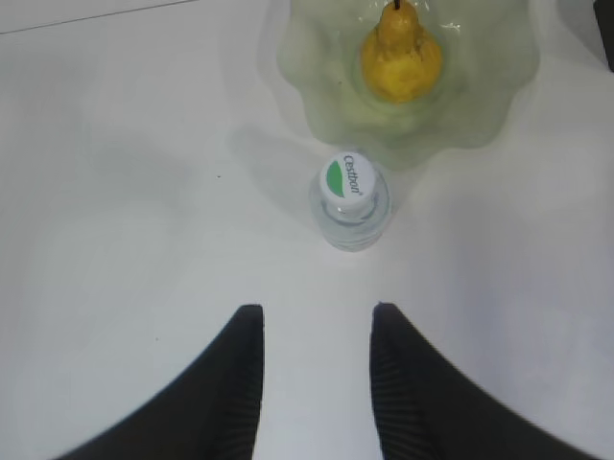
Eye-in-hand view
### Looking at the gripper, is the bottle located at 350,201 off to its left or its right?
right

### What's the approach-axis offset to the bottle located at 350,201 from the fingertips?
about 14.6cm

